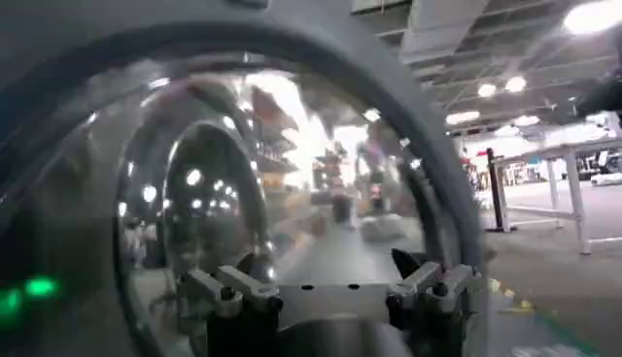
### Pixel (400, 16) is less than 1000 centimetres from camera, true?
yes

